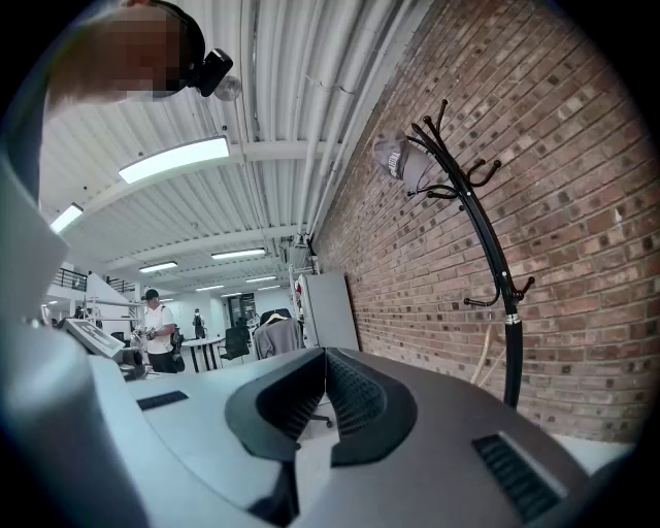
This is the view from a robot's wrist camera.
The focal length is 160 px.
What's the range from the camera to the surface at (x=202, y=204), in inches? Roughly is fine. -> It's 78 in away.
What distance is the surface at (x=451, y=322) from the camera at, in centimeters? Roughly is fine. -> Somewhere near 73 cm.
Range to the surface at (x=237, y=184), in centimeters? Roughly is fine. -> Roughly 188 cm from the viewpoint.
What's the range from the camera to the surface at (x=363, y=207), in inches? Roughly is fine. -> Roughly 58 in.
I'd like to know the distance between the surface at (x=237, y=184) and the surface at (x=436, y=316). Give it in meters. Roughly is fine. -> Around 2.66 m, point to point.
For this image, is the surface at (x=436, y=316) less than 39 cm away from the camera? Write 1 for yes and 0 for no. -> 0
